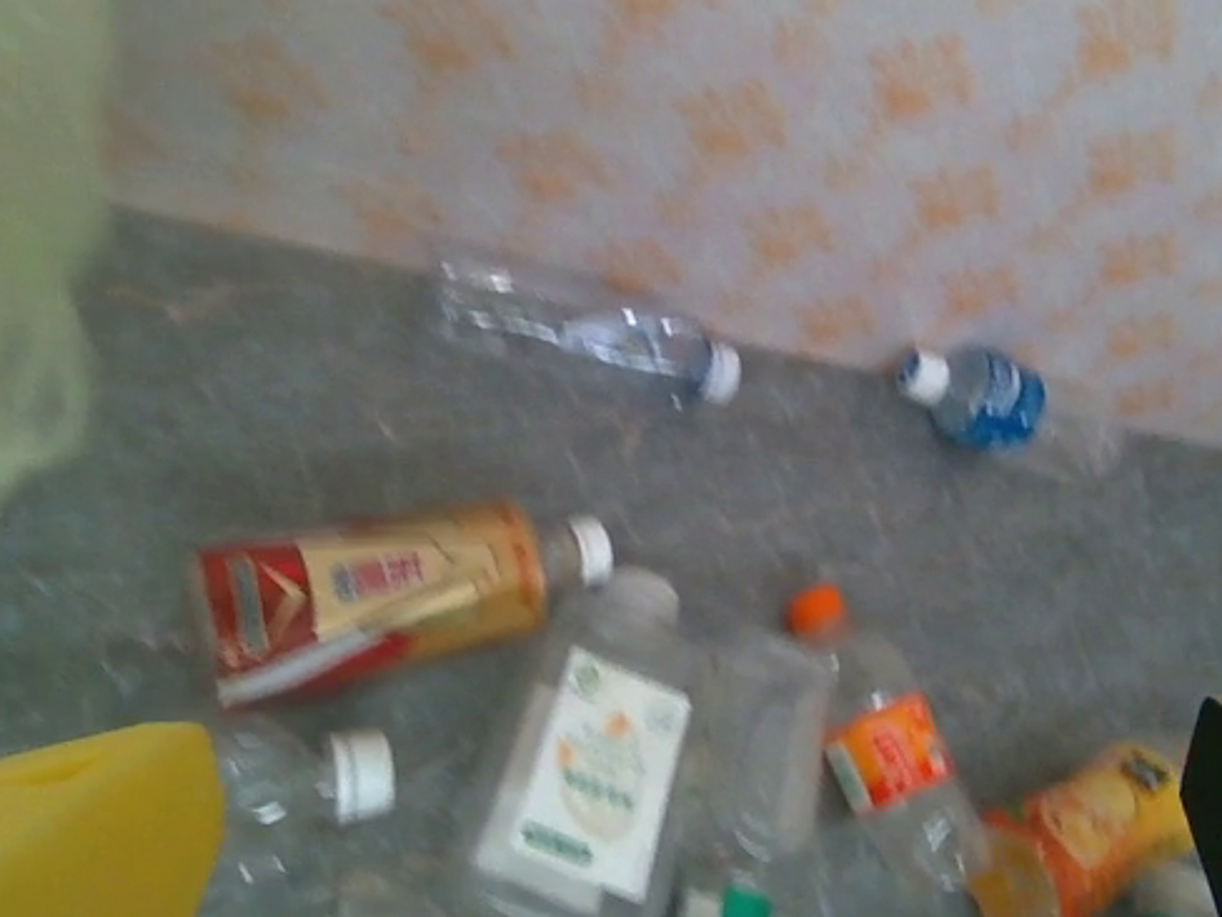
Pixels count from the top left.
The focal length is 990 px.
To widen the gap between the white cap at [361, 755] and the white label at [589, 820] by moving only the white cap at [361, 755], should it be shoved right or left in the image?

Left

Once the picture is given a quarter turn to the right, is the orange label at [890, 755] positioned lower or higher than the white label at [589, 820]?

Lower

Working rightmost-first in the camera view, which should be grasped before the other, the white cap at [361, 755] or the orange label at [890, 755]?

The orange label

Would you advise leaving a smaller empty area for the white label at [589, 820] than for the white cap at [361, 755] on a desk?

No

